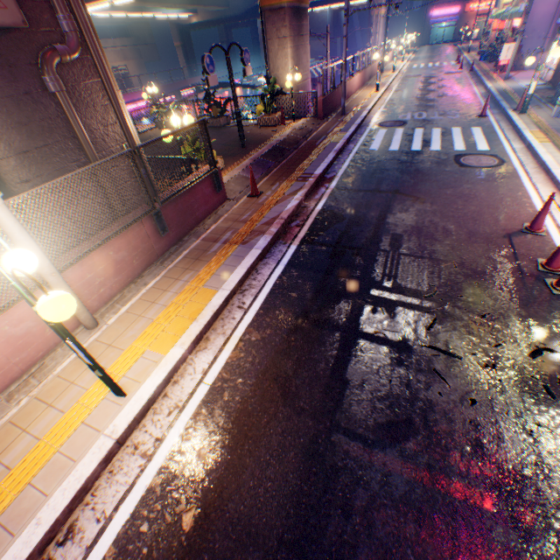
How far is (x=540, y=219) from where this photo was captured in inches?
227

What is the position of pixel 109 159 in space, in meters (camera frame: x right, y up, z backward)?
(-2.83, 2.00, -4.66)

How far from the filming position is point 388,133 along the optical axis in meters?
12.7

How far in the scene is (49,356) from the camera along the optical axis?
14.5 ft

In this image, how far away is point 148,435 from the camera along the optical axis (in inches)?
140

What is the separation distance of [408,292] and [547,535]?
3.23m

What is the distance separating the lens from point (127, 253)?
18.0ft

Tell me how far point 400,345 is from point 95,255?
208 inches

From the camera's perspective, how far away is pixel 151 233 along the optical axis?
595 centimetres

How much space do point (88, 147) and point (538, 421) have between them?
838 centimetres

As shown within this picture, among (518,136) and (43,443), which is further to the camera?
(518,136)

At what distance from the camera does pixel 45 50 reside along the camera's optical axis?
4.79m

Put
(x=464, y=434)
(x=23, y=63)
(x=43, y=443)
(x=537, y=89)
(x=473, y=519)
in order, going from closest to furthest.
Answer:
(x=473, y=519)
(x=464, y=434)
(x=43, y=443)
(x=23, y=63)
(x=537, y=89)

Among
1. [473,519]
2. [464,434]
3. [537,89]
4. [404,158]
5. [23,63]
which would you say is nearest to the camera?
[473,519]

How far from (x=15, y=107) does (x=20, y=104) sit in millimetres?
103

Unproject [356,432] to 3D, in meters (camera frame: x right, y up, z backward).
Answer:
(0.91, -1.82, -3.34)

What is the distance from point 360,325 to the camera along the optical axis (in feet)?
15.0

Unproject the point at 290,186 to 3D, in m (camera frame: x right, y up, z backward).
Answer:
(0.34, 2.89, -8.67)

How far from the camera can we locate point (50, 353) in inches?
176

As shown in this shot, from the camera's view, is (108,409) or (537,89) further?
(537,89)

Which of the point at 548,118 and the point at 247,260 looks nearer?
the point at 247,260

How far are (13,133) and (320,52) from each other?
56.2 m

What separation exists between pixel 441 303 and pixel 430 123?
40.1 feet
